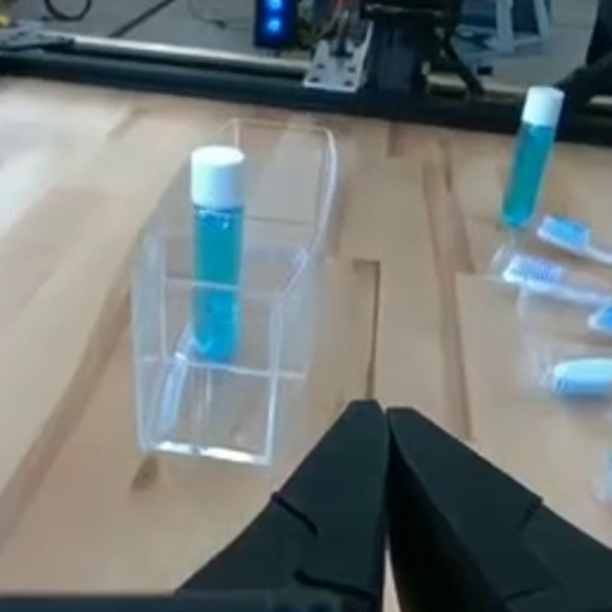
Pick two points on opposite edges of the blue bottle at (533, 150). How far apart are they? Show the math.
Physical size ≈ 10.4 cm
Endpoints: (516, 227), (547, 88)
Size in pixels = √((547 - 516)² + (227 - 88)²) = 142 px
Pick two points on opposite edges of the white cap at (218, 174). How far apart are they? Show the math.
Physical size ≈ 2.7 cm
Endpoints: (218, 147), (218, 206)
Size in pixels = 206 - 147 = 59 px
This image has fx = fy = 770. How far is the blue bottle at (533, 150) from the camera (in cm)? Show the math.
Depth = focal length × physical size / size in pixels = 770 × 10.4 / 142 = 56.4 cm
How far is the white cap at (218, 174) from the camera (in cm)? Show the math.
Depth = focal length × physical size / size in pixels = 770 × 2.7 / 59 = 35.2 cm
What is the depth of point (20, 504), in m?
0.296
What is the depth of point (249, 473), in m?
0.320
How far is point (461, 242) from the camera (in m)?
0.550
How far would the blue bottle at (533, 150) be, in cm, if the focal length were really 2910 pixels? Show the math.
Depth = focal length × physical size / size in pixels = 2910 × 10.4 / 142 = 213.1 cm
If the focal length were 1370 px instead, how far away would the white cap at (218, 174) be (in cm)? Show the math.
Depth = focal length × physical size / size in pixels = 1370 × 2.7 / 59 = 62.7 cm
